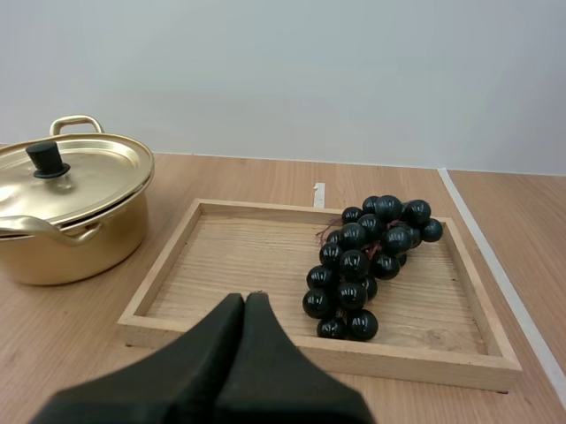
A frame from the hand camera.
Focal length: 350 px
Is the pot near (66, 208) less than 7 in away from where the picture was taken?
Nope
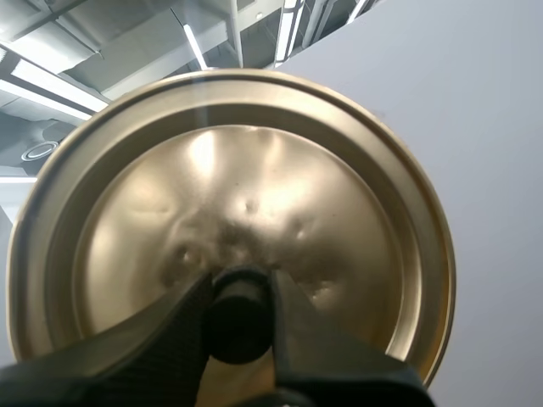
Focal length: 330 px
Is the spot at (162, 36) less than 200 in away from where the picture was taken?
Yep
